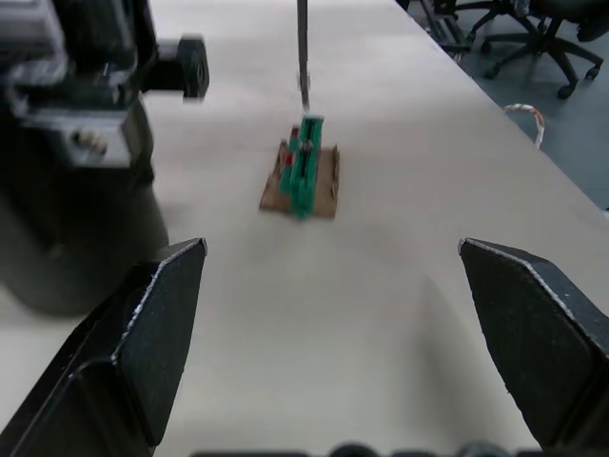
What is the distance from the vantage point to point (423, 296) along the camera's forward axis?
0.376 feet

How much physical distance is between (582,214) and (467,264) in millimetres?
80

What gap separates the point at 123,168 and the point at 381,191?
9.8cm

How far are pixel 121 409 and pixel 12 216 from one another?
1.89 inches

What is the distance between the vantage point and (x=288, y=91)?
201 mm

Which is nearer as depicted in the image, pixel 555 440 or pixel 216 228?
pixel 555 440

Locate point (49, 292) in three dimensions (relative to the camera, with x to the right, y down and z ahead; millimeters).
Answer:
(-69, 18, 98)

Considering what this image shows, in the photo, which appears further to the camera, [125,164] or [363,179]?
[363,179]

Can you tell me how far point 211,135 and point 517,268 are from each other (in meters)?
0.14

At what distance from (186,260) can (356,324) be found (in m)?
0.05

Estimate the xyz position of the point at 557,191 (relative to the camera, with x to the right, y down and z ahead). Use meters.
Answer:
(0.103, -0.014, 0.151)

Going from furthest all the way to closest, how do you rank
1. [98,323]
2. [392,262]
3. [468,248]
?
[392,262] > [468,248] > [98,323]

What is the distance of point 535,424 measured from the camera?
0.228 feet

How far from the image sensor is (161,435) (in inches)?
2.64

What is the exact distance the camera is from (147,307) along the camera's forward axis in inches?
2.52

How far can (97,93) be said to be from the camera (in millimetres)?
67

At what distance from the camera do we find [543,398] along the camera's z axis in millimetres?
67

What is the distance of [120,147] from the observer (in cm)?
7.0

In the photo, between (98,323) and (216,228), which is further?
(216,228)

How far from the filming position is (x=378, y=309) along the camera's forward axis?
0.11 meters

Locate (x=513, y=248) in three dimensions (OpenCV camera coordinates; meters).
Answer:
(0.048, 0.005, 0.086)

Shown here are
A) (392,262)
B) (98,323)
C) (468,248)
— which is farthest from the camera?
(392,262)

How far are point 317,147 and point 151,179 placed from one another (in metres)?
0.07
